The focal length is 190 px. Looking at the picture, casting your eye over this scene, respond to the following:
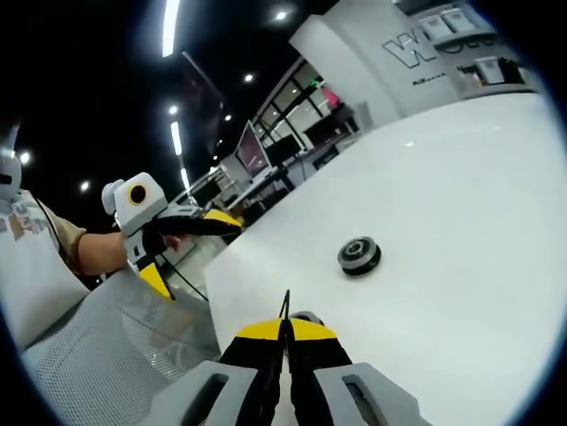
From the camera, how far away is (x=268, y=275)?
276 millimetres

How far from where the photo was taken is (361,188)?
1.125 feet

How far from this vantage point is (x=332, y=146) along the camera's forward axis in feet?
6.521

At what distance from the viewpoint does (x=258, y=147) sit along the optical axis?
700 mm

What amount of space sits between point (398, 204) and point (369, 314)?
0.163m

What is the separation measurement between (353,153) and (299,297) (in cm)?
65.1

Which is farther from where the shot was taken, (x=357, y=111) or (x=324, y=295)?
(x=357, y=111)

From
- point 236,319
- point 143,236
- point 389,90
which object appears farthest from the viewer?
point 389,90

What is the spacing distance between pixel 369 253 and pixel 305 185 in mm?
557

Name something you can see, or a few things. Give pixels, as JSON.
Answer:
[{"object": "ring", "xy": [359, 255]}]

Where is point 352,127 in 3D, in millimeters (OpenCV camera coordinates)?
(870, -1287, 2107)

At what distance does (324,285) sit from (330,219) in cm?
14.8

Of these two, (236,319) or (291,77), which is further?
(291,77)

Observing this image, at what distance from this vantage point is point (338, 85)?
6.009ft

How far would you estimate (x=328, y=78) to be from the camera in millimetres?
1857

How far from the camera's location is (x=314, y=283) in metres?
0.201

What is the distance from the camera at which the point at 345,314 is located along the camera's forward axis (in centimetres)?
14.0

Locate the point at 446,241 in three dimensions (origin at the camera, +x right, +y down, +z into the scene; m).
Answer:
(0.145, 0.015, 0.124)
